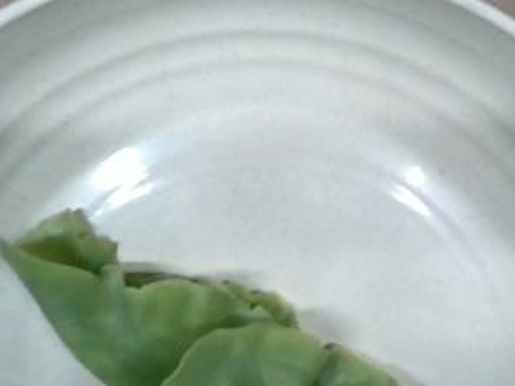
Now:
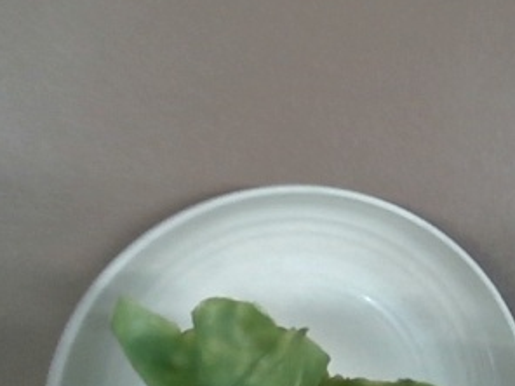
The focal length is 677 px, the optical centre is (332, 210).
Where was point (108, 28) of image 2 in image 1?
out of view
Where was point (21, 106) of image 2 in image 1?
out of view
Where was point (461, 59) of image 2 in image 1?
out of view
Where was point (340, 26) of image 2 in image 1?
out of view
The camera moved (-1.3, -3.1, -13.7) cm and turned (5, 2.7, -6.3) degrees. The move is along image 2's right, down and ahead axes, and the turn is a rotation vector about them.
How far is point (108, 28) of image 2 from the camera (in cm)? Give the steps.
Match in image 1: out of view, so can't triangulate
Depth ≈ 28.4 cm
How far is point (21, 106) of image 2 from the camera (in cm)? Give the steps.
Match in image 1: out of view, so can't triangulate
Depth ≈ 28.2 cm
